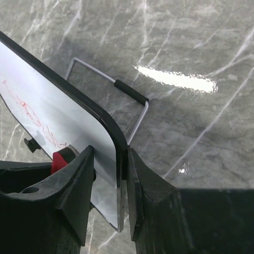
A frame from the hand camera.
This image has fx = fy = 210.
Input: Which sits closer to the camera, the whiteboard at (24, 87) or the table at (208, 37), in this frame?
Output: whiteboard
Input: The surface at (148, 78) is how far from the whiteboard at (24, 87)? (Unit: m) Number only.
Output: 0.144
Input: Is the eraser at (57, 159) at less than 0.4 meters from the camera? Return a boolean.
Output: true
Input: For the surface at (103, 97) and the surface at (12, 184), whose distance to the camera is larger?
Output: surface at (103, 97)
